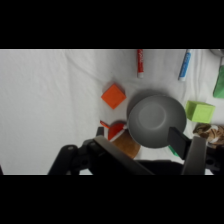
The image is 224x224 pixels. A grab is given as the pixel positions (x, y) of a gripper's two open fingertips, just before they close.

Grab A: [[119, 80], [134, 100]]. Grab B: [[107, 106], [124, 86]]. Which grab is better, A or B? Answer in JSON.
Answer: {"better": "B", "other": "slips"}

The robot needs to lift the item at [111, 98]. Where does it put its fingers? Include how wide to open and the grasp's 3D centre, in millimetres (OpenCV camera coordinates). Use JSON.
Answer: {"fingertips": [[105, 104], [122, 87]], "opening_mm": 80, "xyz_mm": [5, -59, 397]}

